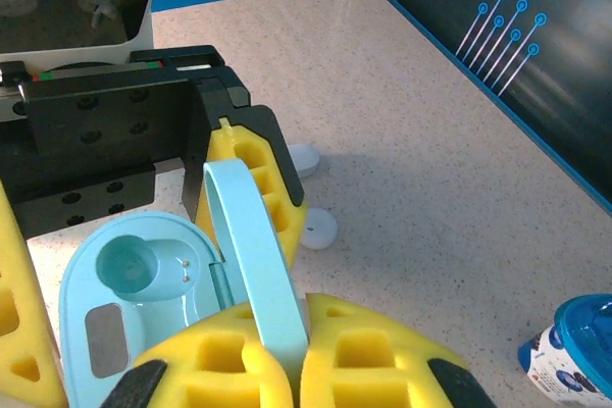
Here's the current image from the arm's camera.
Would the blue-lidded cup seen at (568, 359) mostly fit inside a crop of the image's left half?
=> no
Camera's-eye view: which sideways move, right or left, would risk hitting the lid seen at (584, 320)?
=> right
